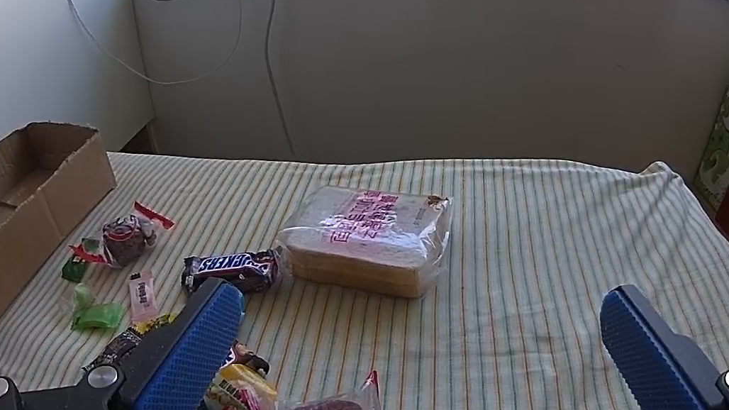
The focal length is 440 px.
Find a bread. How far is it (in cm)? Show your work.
Position in the image: (361, 240)
Edges: (279, 233), (445, 248)
Size in the image = √((445 - 279)² + (248 - 233)²) = 167 px
True size ≈ 11.2 cm
Distance from the camera = focal length × true size / size in the image = 440 × 11.2 / 167 = 29.5 cm
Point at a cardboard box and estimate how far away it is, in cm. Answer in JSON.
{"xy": [65, 166], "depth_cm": 29.7}
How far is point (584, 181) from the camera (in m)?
0.393
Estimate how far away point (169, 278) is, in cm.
28.8
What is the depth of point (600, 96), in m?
0.742
